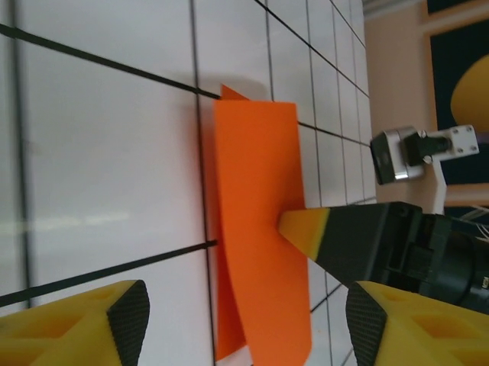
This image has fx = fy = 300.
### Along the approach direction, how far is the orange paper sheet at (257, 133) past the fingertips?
about 12.8 cm

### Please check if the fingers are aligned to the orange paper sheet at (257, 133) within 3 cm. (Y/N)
Y

